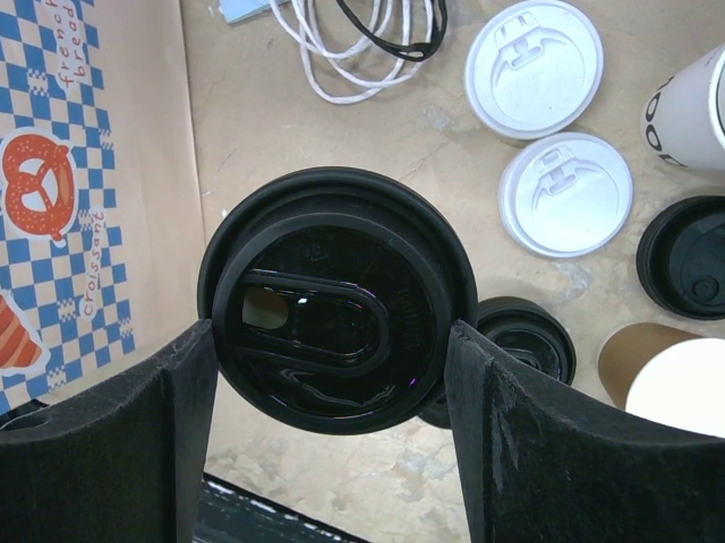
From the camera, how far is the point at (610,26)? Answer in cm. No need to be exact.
35 cm.
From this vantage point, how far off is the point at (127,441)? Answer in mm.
76 mm.
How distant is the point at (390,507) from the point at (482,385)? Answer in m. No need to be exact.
0.37 m.
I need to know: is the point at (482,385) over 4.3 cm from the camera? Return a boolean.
True
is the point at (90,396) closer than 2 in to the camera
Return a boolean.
False
